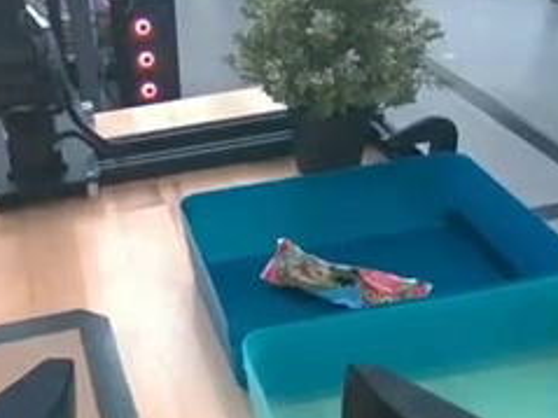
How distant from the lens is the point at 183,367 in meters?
0.555

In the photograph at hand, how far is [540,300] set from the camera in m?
0.545

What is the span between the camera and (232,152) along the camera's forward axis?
0.825m

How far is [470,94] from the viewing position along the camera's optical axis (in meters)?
3.040

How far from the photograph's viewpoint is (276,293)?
2.066 ft

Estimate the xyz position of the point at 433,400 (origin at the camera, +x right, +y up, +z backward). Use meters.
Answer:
(0.018, -0.023, -0.093)

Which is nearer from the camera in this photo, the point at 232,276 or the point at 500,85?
the point at 232,276

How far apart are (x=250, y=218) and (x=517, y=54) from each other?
2953 millimetres

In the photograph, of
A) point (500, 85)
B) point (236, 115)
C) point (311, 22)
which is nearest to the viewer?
point (311, 22)

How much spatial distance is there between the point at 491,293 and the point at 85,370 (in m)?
0.291

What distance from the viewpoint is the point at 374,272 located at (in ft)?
1.961

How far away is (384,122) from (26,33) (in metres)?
0.378

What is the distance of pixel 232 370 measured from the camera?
21.53 inches

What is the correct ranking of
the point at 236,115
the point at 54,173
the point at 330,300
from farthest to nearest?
the point at 236,115 > the point at 54,173 > the point at 330,300

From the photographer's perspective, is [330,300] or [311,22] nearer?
[330,300]

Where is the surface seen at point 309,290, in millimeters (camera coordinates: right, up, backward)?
(22, -66, -616)

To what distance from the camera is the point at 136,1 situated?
106.60 inches

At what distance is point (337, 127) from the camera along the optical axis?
729 mm

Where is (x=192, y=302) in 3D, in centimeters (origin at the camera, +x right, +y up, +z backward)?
(-7.3, -7.8, -62.2)

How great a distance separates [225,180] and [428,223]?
0.688ft

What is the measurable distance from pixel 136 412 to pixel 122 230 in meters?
0.242

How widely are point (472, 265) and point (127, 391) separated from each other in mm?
311
